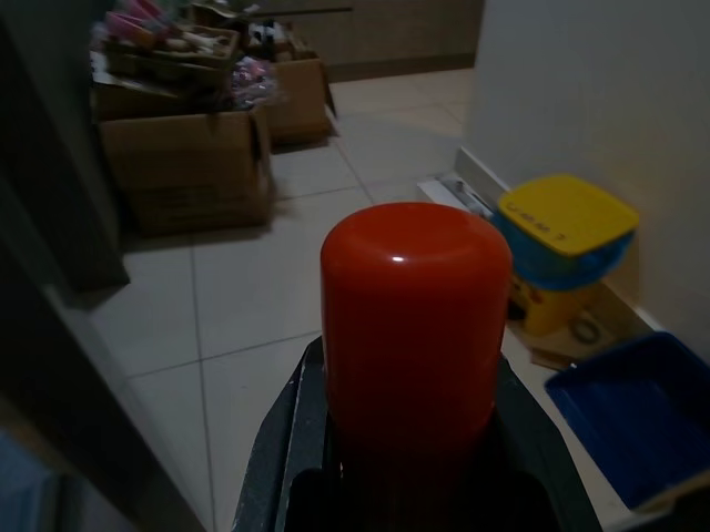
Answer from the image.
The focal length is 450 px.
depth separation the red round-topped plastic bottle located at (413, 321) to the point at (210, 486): 717 millimeters
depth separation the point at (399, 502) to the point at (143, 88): 971 millimeters
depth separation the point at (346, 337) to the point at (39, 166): 806 millimeters
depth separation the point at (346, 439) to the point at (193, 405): 813 millimeters
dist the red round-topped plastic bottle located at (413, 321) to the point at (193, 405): 926 millimeters
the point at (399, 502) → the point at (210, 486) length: 827 millimeters
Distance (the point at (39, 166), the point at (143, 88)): 303 millimeters
